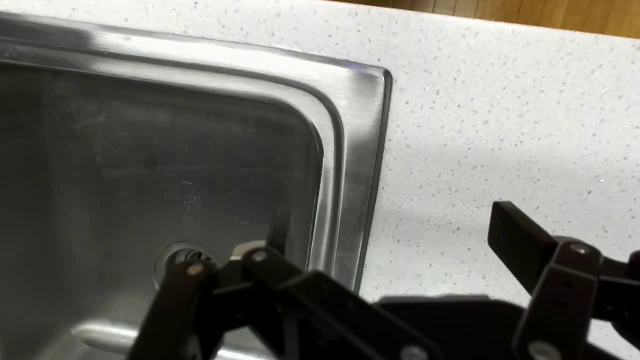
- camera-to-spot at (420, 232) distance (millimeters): 324
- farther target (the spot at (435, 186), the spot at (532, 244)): spot at (435, 186)
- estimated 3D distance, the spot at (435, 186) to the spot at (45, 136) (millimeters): 478
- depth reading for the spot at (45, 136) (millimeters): 466
